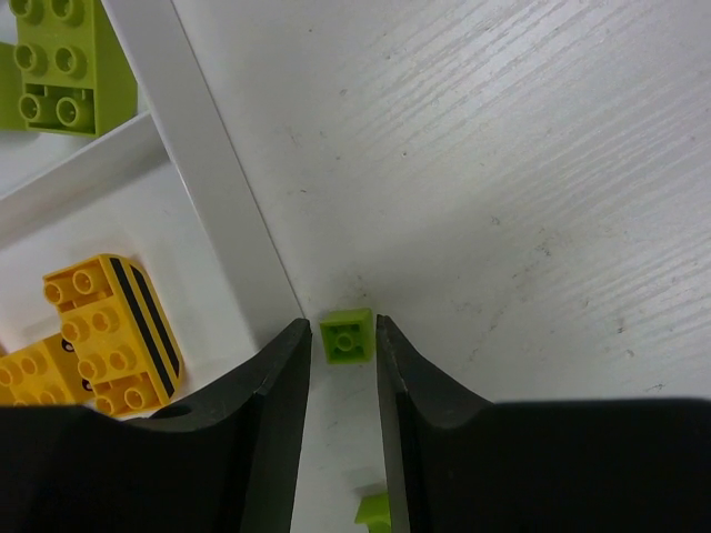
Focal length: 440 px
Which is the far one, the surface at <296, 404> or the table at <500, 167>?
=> I'd go with the table at <500, 167>.
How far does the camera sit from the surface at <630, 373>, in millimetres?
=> The camera is 143 millimetres from the surface at <630, 373>.
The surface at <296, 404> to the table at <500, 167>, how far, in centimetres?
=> Around 9.4 centimetres, point to point.
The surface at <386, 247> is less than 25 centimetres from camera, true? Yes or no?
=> Yes
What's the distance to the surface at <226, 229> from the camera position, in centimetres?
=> Roughly 14.1 centimetres.
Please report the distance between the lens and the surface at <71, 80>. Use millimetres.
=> The surface at <71, 80> sits about 145 millimetres away.
